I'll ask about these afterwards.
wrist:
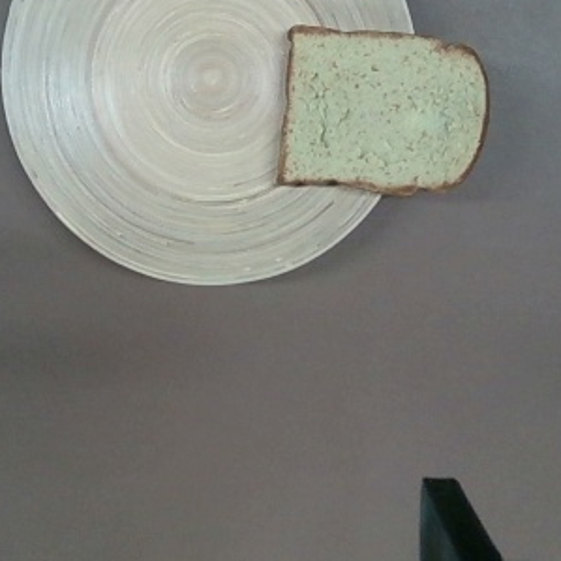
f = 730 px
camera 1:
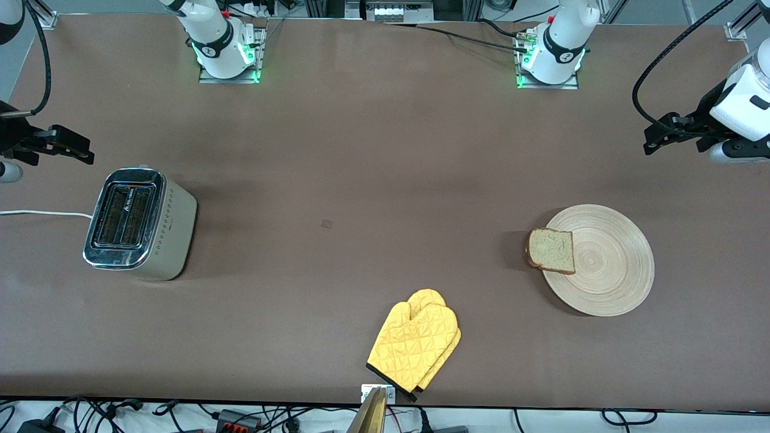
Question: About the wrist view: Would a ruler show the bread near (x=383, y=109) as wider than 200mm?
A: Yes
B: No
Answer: B: No

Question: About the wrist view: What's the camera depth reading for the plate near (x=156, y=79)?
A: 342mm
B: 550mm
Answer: B: 550mm

